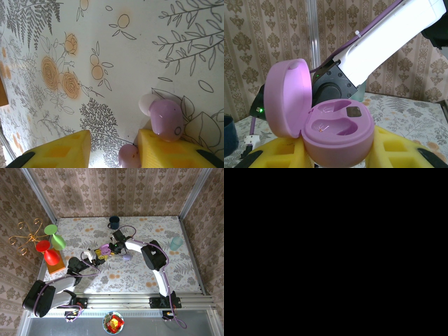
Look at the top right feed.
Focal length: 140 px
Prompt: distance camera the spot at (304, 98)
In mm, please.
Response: Around 102 mm.

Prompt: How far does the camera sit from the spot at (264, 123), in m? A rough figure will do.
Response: Around 0.50 m.

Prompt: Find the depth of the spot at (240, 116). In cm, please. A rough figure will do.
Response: Around 54 cm.

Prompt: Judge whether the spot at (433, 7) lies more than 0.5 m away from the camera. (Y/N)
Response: N.

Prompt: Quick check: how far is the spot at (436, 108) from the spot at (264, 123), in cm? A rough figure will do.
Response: Around 70 cm.

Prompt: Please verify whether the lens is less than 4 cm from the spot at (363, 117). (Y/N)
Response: N.

